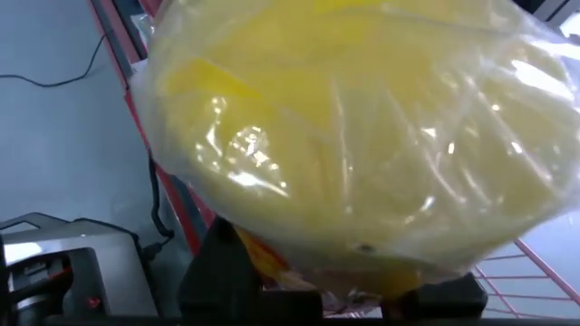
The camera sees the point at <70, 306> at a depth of 71.2 centimetres.
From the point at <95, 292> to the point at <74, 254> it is 11.8 centimetres.
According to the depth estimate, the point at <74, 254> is 76.9 centimetres from the camera.
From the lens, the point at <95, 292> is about 73.5 centimetres away.
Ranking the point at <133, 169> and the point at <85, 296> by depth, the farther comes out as the point at <133, 169>.
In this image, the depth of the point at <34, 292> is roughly 67.8 centimetres.
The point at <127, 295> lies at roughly 74.2 centimetres from the camera.
